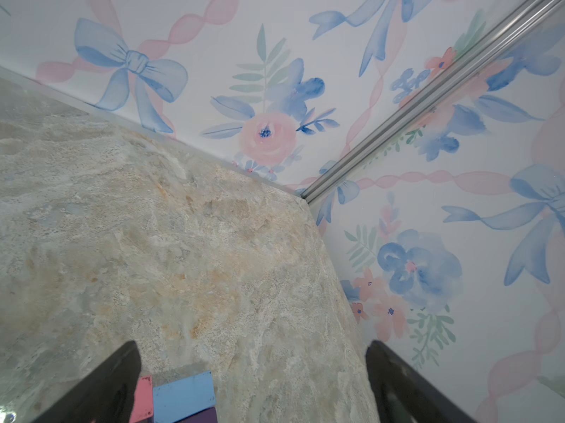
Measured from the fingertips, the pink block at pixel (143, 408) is 0.169 metres away.
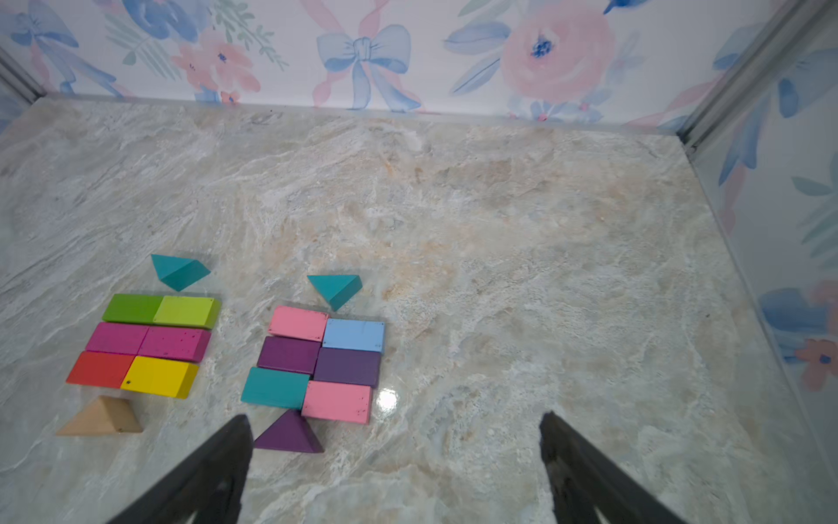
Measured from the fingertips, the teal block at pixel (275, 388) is 0.230 metres away.
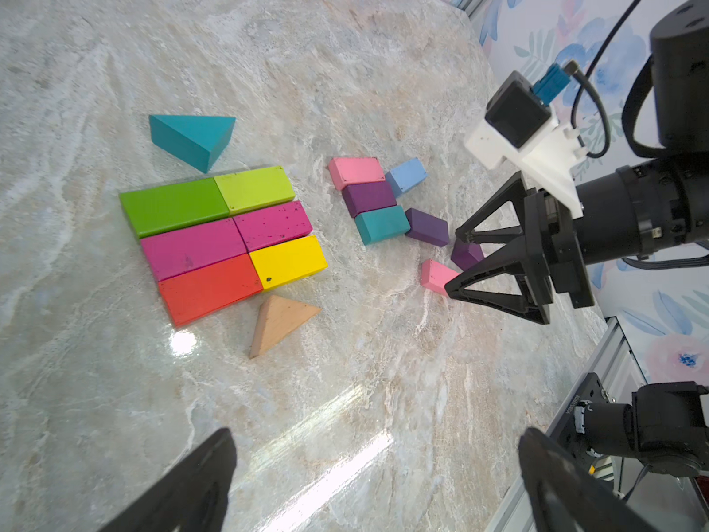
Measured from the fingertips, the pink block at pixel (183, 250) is 0.186 metres away.
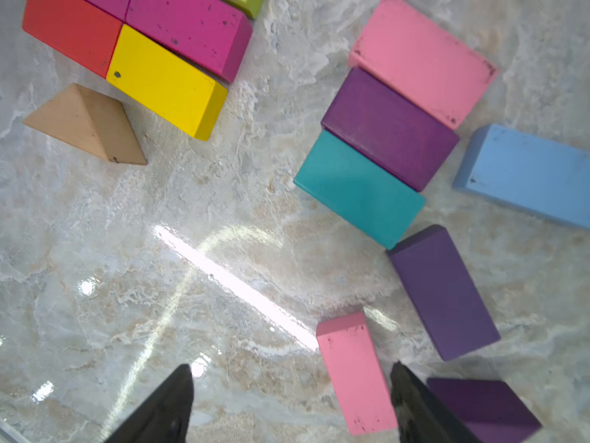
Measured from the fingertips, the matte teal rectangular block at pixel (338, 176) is 0.087 metres away.
